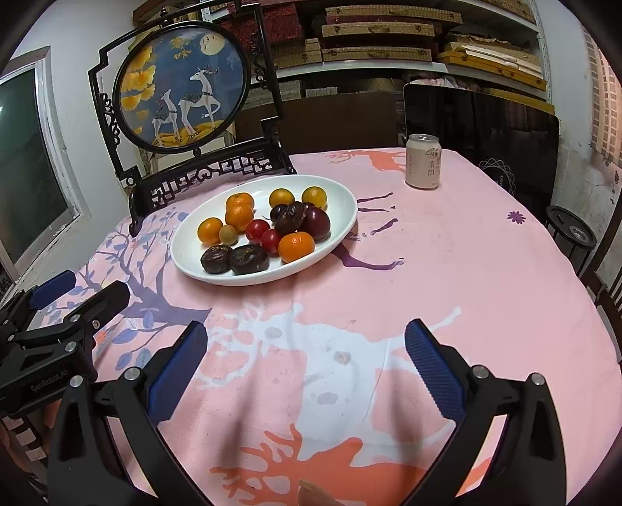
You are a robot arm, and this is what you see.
Estimate how far from the lens point 165,327 is. 22.0 centimeters.
distance point 111,333 and point 290,359 23.9 centimeters.
depth check: point 224,169 vs point 111,333, which is farther Point 224,169.
Depth to point 276,235, please. 26.4 centimeters.
What is the distance between point 285,389 and point 463,136, measured point to point? 123.3 centimeters.
Estimate how far from the lens point 290,359 is. 18.2 centimeters.
what depth is point 463,136 at 86.4 centimeters.
how far apart point 276,235 and point 165,327 16.3 centimeters.
